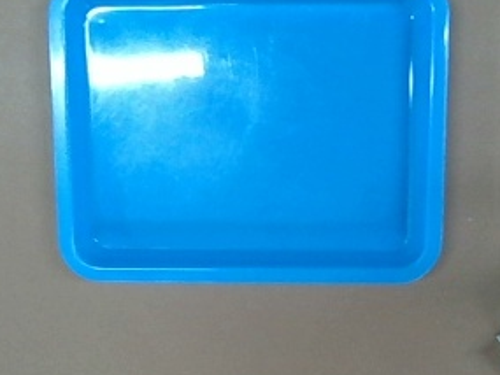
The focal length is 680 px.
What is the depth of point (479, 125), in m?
0.600
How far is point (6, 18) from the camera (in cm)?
59.3
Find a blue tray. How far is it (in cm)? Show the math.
Location: (251, 118)
Edges: (55, 125), (444, 125)
Apparent span = 444 - 55 = 389 px
True span: about 33.2 cm
Depth = focal length * true span / apparent span = 680 * 33.2 / 389 = 58.0 cm
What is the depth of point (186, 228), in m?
0.618
